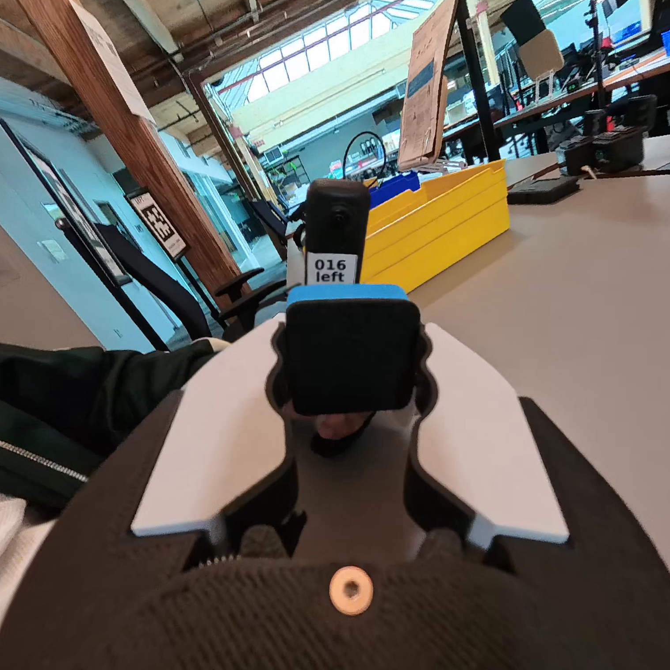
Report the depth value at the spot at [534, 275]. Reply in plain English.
39.3 cm from the camera.

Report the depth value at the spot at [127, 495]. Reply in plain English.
6.8 cm from the camera.

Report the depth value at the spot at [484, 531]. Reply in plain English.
6.1 cm from the camera.

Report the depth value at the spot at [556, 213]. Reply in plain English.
52.9 cm from the camera.

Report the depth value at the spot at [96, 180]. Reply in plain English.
518.0 cm from the camera.

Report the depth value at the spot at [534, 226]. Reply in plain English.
52.5 cm from the camera.

